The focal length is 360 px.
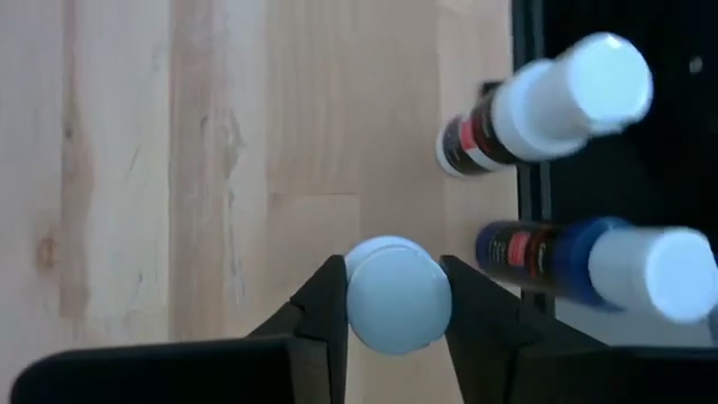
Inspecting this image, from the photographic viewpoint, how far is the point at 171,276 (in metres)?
0.180

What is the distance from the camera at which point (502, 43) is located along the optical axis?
0.719ft

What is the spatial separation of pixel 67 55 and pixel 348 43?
139 mm

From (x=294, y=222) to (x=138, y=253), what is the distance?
0.077 m

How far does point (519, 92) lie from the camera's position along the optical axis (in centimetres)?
12.0

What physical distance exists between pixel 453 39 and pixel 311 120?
9.8 centimetres

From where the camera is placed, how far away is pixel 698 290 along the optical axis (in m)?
0.107

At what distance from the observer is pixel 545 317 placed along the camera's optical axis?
2.68 inches

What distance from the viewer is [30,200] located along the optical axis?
6.65 inches

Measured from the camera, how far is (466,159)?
0.166 m

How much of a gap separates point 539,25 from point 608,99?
0.502 ft

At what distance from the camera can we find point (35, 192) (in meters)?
0.169

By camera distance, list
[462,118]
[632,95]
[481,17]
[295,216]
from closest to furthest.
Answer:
[632,95] < [462,118] < [295,216] < [481,17]

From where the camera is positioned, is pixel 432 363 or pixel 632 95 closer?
pixel 632 95

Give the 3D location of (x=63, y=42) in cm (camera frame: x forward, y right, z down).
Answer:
(17.4, -14.4, -7.9)

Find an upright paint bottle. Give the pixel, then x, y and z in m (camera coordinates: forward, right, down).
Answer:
(395, 294), at (0.087, 0.008, 0.021)

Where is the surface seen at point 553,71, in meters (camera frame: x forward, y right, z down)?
(0.110, 0.058, -0.041)

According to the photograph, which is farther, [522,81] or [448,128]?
[448,128]
